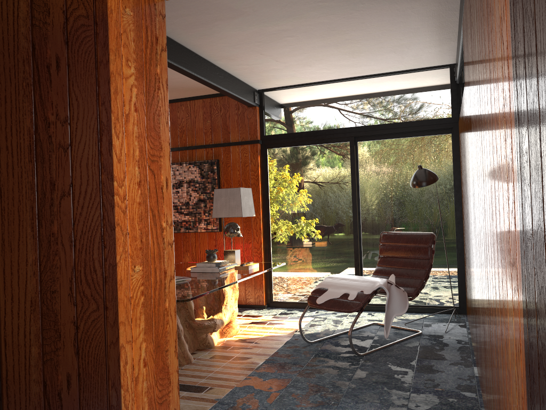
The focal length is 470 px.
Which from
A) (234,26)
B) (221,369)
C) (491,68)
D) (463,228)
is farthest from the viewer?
(463,228)

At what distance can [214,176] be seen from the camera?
18.6ft

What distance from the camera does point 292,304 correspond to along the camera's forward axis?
547 centimetres

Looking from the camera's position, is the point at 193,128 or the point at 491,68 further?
the point at 193,128

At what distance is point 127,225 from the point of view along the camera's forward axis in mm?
1516

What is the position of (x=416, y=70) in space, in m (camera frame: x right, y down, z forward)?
(1.51, -1.42, 5.00)

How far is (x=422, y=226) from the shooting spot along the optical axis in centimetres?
503

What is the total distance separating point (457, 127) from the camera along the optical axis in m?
4.85

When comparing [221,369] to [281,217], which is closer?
[221,369]

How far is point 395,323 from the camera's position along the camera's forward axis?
4.60m

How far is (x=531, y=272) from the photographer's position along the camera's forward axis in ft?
3.10

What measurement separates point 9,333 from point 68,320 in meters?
0.18

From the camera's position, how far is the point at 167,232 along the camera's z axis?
173cm

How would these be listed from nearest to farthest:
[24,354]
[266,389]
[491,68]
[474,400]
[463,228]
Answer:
[24,354], [491,68], [474,400], [266,389], [463,228]

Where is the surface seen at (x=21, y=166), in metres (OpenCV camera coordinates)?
(-0.61, -0.09, 1.14)

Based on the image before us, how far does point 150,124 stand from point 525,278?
4.09ft

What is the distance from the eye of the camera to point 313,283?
17.7 feet

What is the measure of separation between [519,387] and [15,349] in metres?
1.23

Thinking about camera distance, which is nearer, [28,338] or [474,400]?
[28,338]

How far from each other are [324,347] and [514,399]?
2686 millimetres

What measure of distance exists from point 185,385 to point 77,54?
2442 millimetres

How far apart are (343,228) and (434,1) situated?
2598mm

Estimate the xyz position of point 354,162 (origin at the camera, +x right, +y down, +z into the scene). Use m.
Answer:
(0.91, -0.47, 5.23)
